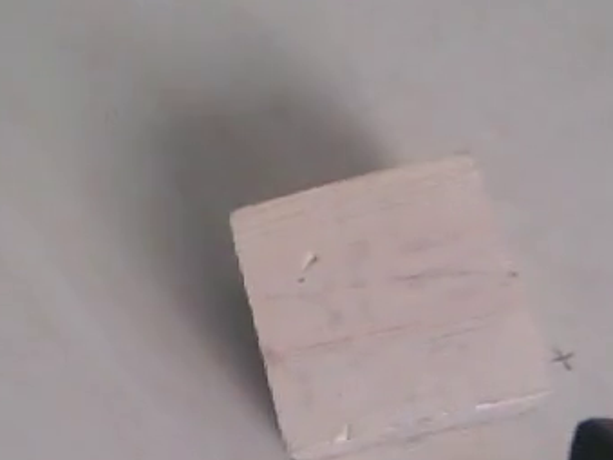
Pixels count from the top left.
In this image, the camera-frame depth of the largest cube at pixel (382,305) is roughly 27.7 centimeters.
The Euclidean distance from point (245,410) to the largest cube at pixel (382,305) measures 10.0 centimeters.
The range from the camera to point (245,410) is 35.1 centimeters.
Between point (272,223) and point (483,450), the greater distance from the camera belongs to point (483,450).
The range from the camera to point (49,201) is 38.9 centimeters.
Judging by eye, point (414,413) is 26.3 centimeters from the camera.
